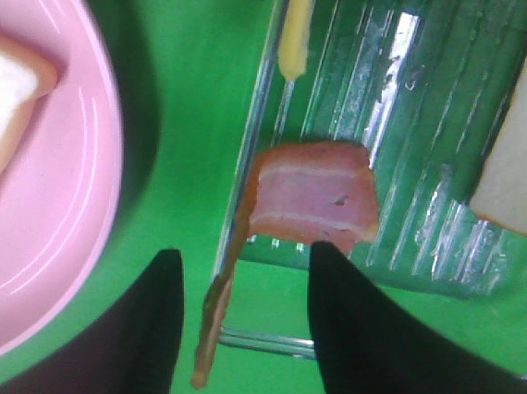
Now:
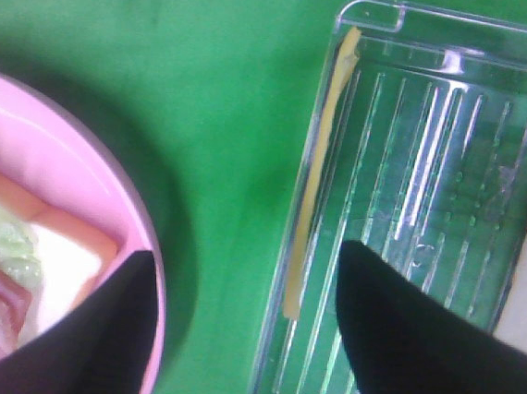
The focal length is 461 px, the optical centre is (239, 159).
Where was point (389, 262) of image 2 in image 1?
[380, 87]
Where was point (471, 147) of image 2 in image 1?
out of view
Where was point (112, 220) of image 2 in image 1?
[49, 38]
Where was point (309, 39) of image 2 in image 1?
out of view
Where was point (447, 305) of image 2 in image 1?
[438, 134]
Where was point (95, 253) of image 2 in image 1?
[29, 68]
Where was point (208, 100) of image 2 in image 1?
out of view
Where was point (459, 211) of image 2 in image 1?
[459, 22]
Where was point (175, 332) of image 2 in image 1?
[137, 180]
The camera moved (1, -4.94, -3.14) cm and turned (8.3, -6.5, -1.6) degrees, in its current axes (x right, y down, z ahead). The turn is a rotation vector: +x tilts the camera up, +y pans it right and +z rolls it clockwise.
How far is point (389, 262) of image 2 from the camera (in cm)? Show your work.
In image 1: (380, 87)
Lens distortion: small
With the camera's turn undone = (380, 87) rotated by (-8.3, 6.5, 1.6) degrees = (439, 158)
Disparity in y = 158 - 262 = -104 px
Pixels from centre = 158 - 159 = -1 px
Depth = (focal length × move down - pixels from centre × move ahead) / disparity = (461 × (-4.94) - (-1) × (-3.14)) / (-104) = (-2277.34 - 3.14) / (-104) = -2280.48 / (-104) = 21.9 cm
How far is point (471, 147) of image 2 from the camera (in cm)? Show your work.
In image 1: out of view, so can't triangulate
Estimated depth ≈ 20.9 cm
